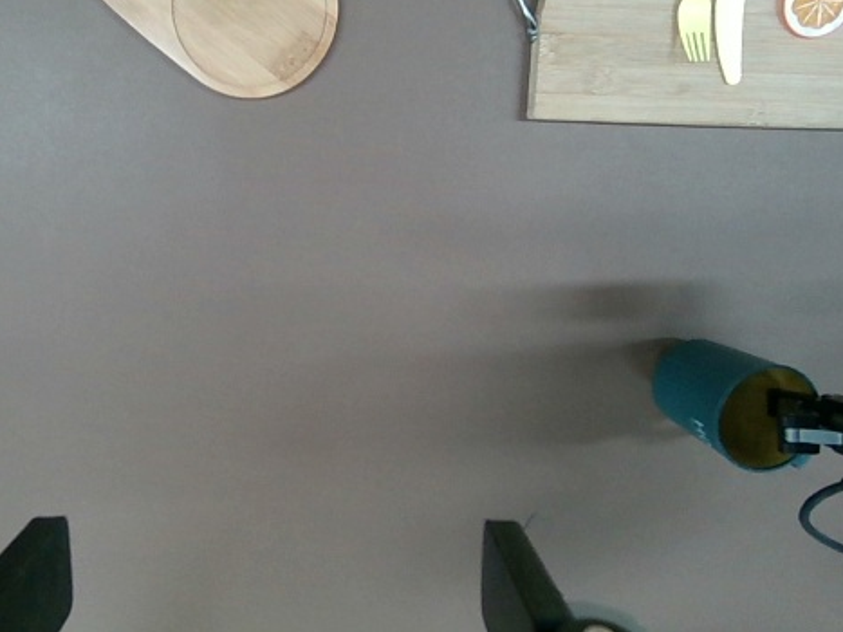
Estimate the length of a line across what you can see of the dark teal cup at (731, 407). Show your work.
Physical size ≈ 8.0 cm
Endpoints: (717, 452), (750, 354)
Size in pixels = √((750 - 717)² + (452 - 354)²) = 103 px
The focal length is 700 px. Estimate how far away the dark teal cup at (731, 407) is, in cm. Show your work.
Depth = focal length · physical size / size in pixels = 700 · 8.0 / 103 = 54.4 cm
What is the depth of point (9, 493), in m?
0.622
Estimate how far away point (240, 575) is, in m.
0.645
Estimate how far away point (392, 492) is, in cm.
63.5
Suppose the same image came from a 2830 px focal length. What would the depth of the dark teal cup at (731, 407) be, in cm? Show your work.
Depth = focal length · physical size / size in pixels = 2830 · 8.0 / 103 = 219.8 cm
